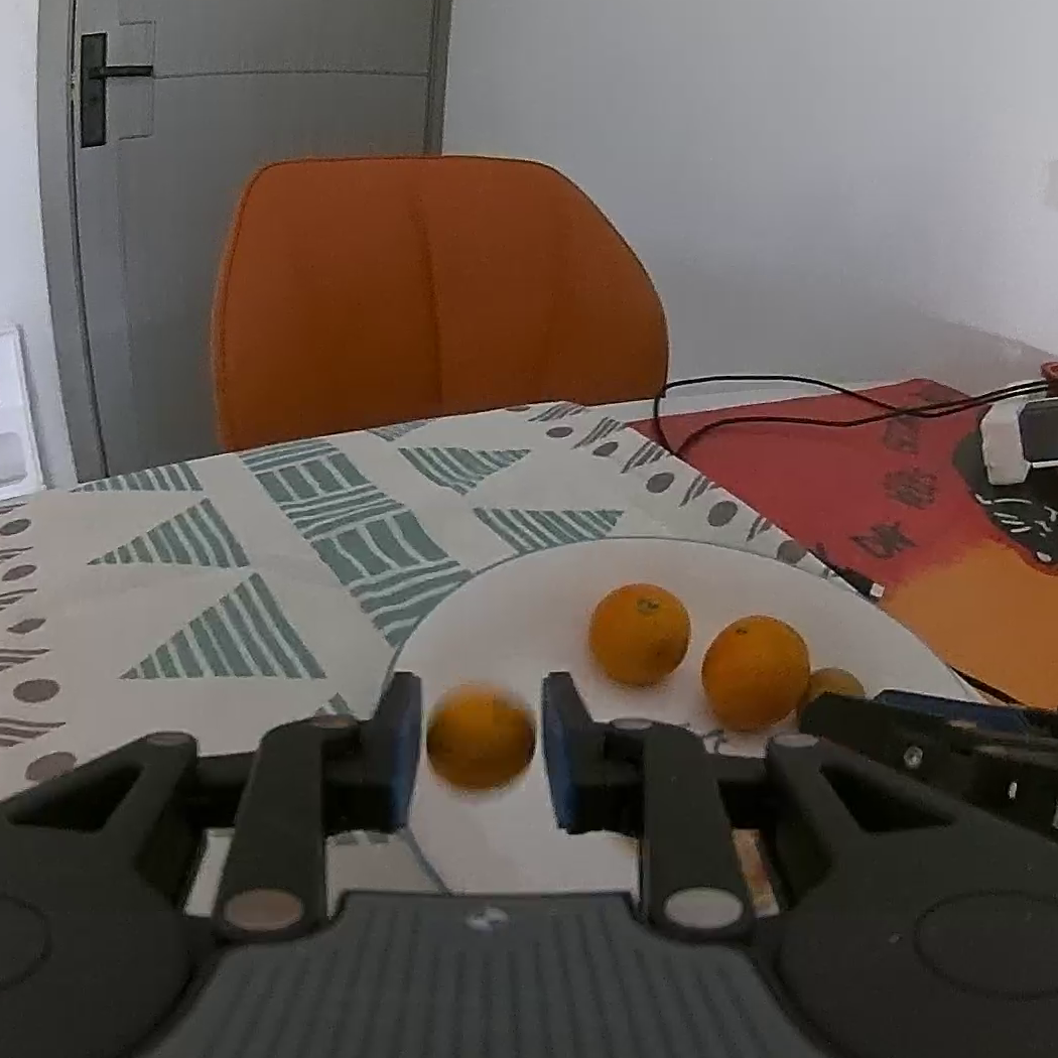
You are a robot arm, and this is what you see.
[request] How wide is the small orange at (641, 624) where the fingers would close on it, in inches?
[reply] 1.5 in
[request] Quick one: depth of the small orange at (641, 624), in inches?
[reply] 10.4 in
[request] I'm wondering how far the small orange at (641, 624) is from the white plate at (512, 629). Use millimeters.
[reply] 46 mm
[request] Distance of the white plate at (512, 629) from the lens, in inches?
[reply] 10.5 in
